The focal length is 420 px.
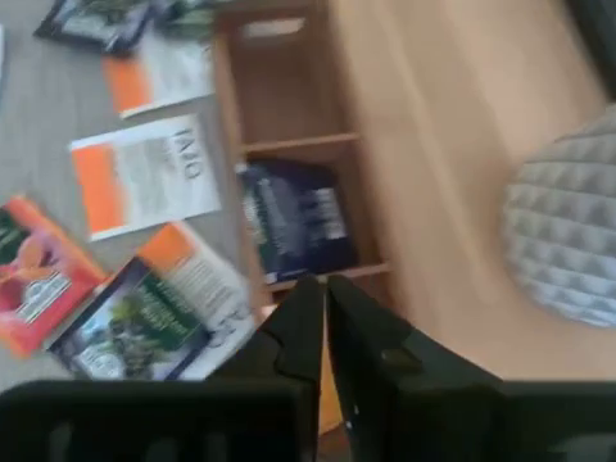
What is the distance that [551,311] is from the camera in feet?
0.93

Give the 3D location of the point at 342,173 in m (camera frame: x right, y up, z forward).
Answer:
(0.020, 0.034, 0.251)

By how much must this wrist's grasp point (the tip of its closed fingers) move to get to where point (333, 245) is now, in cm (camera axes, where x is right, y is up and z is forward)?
(1.2, 1.0, 13.1)

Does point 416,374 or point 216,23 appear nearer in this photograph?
point 416,374

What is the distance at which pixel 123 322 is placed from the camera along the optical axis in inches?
9.04

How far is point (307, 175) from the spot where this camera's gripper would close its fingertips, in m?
0.14

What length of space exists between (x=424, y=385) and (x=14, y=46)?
0.32 metres

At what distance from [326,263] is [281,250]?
0.096 feet

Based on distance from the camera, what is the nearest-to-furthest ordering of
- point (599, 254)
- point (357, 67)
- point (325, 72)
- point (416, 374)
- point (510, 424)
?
point (510, 424), point (416, 374), point (599, 254), point (325, 72), point (357, 67)

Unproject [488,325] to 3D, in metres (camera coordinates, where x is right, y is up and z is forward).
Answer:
(0.115, -0.061, 0.278)

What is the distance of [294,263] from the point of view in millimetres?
222

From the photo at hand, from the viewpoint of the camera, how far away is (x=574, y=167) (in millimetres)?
234

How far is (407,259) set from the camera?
10.93 inches

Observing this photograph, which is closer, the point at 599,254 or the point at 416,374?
the point at 416,374

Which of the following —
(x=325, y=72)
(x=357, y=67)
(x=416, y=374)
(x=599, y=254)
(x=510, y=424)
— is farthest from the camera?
(x=357, y=67)

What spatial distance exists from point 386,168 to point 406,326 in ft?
0.73

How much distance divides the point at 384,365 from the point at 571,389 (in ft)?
0.10

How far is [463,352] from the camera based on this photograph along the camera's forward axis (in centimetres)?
27.1

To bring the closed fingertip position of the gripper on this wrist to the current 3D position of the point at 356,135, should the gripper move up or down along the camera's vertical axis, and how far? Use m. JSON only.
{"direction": "up", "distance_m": 0.072}

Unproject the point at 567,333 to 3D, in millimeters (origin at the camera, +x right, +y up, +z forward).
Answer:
(170, -67, 287)

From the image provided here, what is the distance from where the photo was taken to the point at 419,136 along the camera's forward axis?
0.984 feet

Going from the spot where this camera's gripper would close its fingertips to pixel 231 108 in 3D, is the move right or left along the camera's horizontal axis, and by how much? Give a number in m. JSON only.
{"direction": "left", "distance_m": 0.044}

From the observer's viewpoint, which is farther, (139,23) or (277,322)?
(139,23)

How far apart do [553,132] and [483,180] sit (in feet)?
0.24

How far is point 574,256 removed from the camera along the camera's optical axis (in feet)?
0.77

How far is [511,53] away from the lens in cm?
33.0

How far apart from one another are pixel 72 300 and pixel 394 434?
0.23 meters
